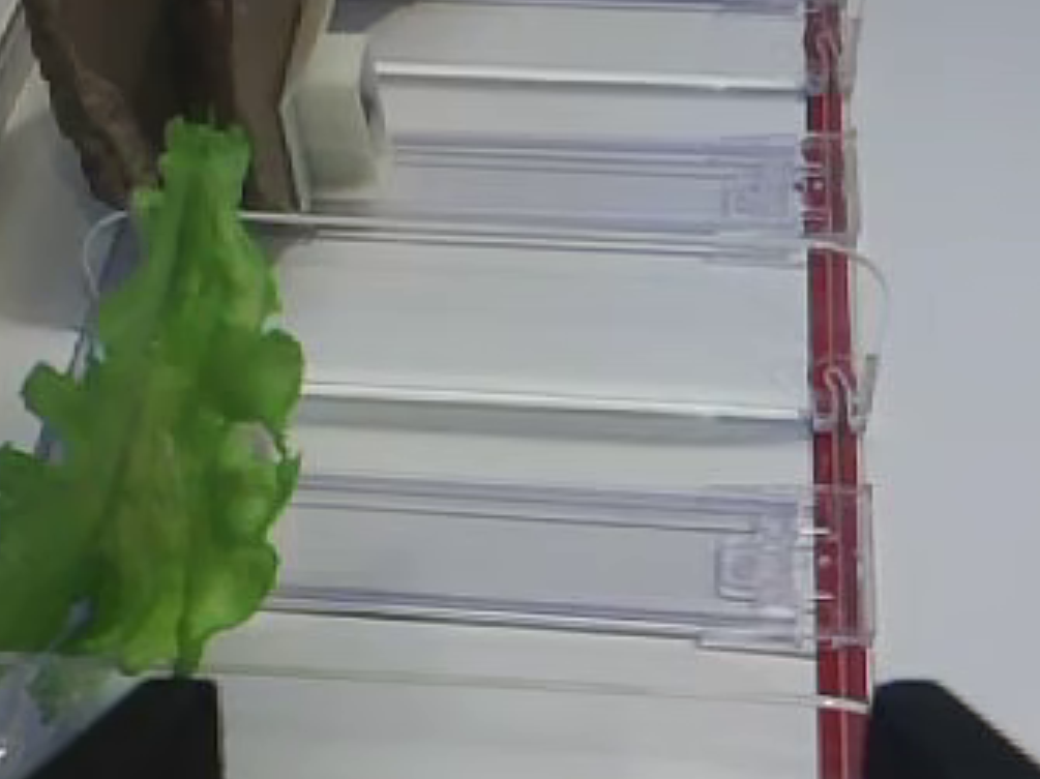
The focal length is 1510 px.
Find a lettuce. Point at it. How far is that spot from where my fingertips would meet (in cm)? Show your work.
Where the fingertips would meet: pixel (549, 754), depth: about 12.2 cm
Lettuce: pixel (147, 463), depth: about 24.4 cm
Ahead = object depth - fingertip depth = 24.4 - 12.2 = 12.2 cm
Right of the fingertips: about -6.5 cm
Down from the fingertips: about -2.2 cm
Distance = sqrt(ahead^2 + right^2 + down^2) = sqrt(12.2^2 + (-6.5)^2 + (-2.2)^2) = 14.0 cm
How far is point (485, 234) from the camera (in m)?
0.376
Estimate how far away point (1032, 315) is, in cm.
35.9
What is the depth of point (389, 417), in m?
0.342
